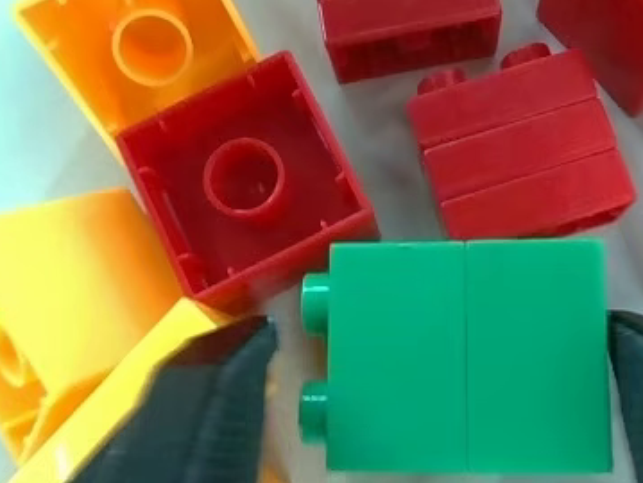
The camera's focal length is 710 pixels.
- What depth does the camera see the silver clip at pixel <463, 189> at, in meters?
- not in view
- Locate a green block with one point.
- <461, 358>
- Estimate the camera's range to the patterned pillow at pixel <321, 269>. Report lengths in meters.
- no patterned pillow in this image
